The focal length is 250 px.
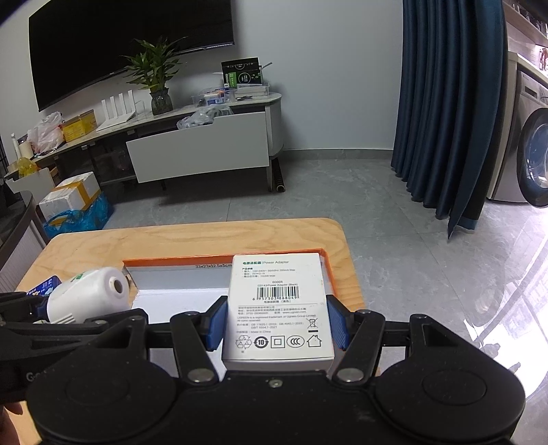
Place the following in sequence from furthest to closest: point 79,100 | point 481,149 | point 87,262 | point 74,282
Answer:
point 79,100 → point 481,149 → point 87,262 → point 74,282

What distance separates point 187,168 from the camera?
1.017m

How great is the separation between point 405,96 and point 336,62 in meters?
0.413

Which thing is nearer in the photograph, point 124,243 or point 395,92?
point 124,243

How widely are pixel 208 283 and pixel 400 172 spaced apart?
1355 millimetres

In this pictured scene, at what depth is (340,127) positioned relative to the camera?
138.9 centimetres

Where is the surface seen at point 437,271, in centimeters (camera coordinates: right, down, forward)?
(58.0, 10.8, 78.2)

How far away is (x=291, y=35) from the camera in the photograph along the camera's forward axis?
1014mm

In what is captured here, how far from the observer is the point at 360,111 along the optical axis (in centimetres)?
131.2

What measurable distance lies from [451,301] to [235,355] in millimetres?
838

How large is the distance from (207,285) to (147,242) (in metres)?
0.162

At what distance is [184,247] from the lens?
1.162ft

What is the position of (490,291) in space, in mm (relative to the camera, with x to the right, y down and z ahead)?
(788, 185, 679)

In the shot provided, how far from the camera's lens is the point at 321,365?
0.364 feet

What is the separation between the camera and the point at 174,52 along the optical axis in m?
0.969

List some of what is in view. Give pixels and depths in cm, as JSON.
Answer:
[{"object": "power adapter carton", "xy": [279, 301], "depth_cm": 13.4}]

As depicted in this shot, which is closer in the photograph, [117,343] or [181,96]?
[117,343]

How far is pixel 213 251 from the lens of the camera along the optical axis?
1.132ft
